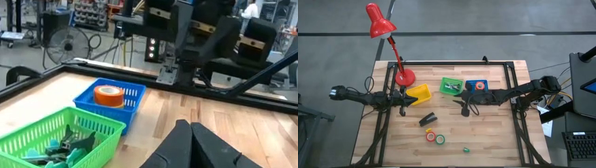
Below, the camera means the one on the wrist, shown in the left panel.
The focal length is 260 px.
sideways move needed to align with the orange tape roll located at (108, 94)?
0.130 m to the left.

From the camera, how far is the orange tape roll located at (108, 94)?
0.522 m.

